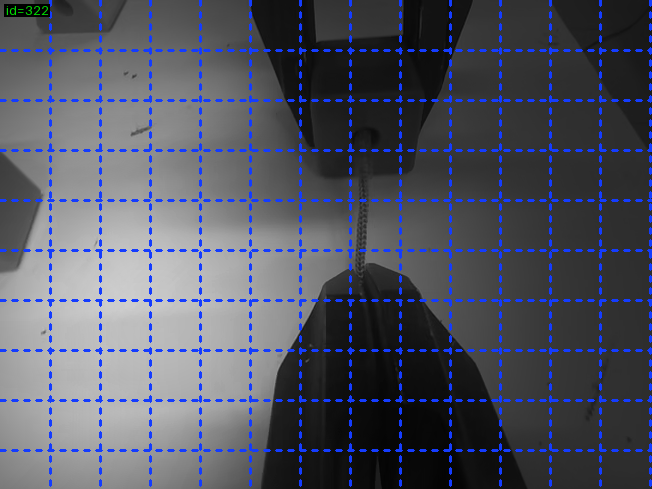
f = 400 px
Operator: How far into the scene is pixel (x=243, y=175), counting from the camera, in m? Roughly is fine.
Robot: 0.13
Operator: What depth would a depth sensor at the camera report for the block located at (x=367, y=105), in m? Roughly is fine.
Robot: 0.10
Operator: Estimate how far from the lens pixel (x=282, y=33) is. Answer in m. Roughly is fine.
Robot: 0.11
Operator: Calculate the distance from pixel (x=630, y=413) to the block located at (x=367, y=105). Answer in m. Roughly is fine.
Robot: 0.09
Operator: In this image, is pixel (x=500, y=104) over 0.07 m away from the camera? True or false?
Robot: True.
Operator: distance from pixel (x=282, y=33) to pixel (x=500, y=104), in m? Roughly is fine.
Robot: 0.08
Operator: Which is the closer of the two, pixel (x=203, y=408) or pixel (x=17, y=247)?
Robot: pixel (x=203, y=408)
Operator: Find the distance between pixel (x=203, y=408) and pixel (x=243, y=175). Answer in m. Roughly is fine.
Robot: 0.07
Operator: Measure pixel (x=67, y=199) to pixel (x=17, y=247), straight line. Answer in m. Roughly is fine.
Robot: 0.02
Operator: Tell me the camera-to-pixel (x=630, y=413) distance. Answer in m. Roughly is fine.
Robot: 0.09
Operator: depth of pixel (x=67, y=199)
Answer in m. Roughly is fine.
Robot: 0.13
